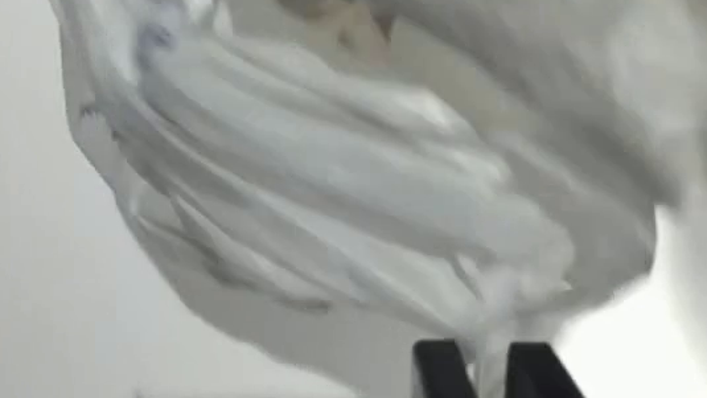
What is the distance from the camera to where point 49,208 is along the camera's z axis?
0.482 meters

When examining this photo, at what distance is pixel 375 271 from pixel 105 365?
0.162 metres

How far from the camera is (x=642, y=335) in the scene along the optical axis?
1.519 ft

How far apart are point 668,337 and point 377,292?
0.143 m

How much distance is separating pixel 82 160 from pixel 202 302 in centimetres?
9.2

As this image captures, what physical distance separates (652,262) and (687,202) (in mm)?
31

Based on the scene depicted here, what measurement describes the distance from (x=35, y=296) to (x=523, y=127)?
0.849 feet

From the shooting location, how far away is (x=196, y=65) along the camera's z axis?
1.319 feet

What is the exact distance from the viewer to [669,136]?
0.441 m

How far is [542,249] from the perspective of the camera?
42.7 centimetres

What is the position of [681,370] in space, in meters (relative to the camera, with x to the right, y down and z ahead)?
(0.156, 0.082, 0.464)

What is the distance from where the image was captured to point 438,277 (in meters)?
0.432

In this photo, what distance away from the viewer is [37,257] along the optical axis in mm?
487

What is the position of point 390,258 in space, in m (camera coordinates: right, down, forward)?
(0.016, 0.027, 0.429)

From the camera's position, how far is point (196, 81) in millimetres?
401

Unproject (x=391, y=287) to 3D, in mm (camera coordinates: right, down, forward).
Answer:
(17, 40, 432)

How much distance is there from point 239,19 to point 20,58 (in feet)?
0.413

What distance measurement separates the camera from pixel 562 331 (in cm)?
46.6
